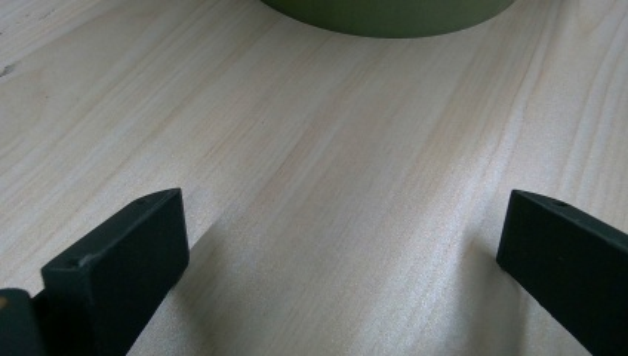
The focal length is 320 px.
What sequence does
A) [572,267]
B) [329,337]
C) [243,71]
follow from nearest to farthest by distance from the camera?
[572,267], [329,337], [243,71]

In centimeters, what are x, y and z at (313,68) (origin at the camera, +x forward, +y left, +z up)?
(13.1, 0.0, 4.4)

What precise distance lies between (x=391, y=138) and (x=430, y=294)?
53mm

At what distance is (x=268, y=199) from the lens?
10.5 centimetres

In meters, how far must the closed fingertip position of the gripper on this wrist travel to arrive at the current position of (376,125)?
0.029

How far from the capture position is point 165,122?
0.118 meters

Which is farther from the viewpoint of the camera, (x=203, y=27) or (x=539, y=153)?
(x=203, y=27)

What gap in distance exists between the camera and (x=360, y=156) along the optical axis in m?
0.112

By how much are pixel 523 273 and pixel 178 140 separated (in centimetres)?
11.2

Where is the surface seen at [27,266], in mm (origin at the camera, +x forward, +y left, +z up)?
(94, 85, -26)

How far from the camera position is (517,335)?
8.7 cm

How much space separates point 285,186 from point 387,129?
43 mm

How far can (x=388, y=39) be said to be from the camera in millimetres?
139

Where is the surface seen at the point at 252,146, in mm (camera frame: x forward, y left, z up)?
(114, 21, 11)

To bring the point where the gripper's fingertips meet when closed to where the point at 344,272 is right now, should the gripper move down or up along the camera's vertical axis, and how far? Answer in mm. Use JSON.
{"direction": "down", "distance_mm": 21}

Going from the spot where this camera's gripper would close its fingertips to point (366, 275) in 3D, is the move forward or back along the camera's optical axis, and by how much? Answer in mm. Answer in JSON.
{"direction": "back", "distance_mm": 19}

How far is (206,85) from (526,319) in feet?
0.434

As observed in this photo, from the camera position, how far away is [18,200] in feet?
0.341

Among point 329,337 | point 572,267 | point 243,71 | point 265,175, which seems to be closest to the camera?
point 572,267

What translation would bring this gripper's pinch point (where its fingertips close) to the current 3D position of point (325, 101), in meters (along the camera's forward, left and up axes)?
(0.011, 0.006, 0.036)

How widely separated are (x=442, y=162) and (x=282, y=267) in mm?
65

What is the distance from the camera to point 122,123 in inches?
4.65

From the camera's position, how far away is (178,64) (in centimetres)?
13.2

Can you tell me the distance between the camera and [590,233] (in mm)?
59

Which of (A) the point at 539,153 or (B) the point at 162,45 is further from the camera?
(B) the point at 162,45

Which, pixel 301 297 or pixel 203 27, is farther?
pixel 203 27

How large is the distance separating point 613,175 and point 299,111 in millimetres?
111
